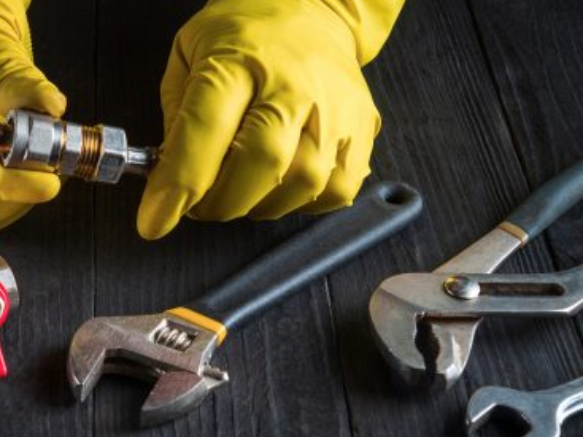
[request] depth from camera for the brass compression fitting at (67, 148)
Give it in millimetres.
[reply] The z-distance from the camera to the brass compression fitting at (67, 148) is 922 millimetres.
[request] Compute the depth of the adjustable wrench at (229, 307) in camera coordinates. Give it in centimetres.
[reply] The range from the camera to the adjustable wrench at (229, 307) is 98.9 centimetres.
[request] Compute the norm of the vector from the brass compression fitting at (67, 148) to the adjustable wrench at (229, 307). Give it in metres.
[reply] The Euclidean distance from the brass compression fitting at (67, 148) to the adjustable wrench at (229, 307) measures 0.142 metres.
